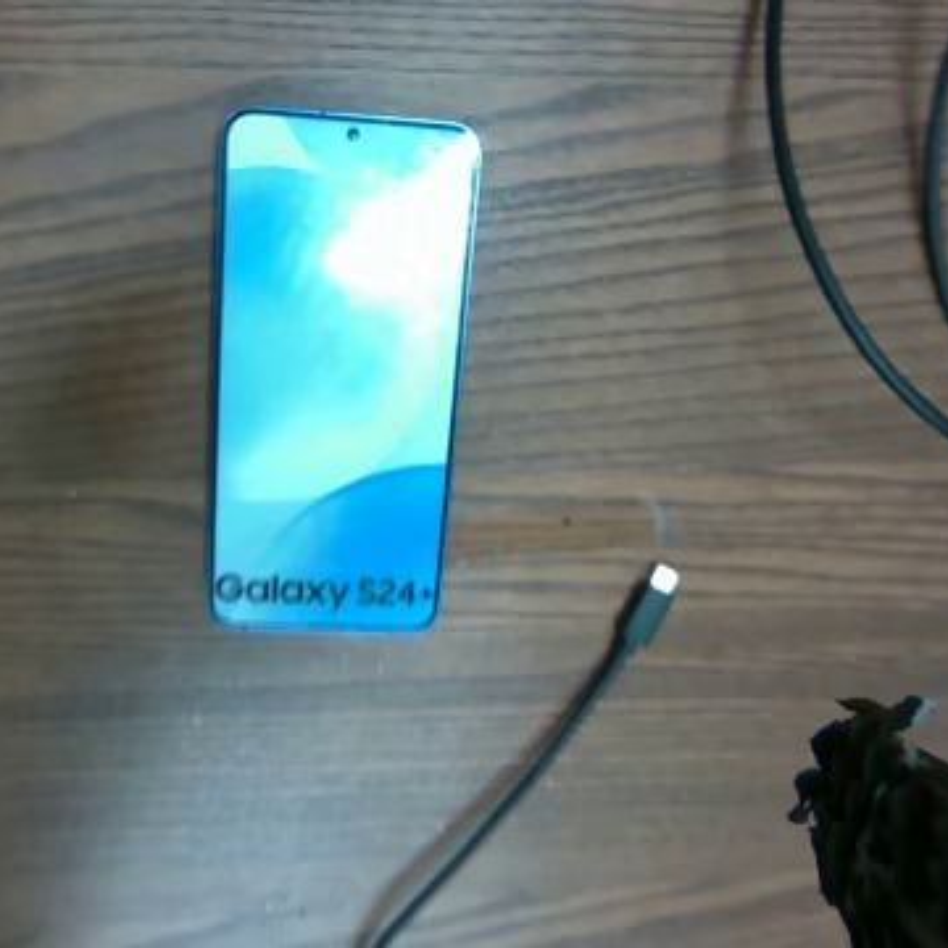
- the phone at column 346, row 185 z-depth: 0.248 m.
- Up/down (gripper camera) from the gripper's centerline to the phone: Up.
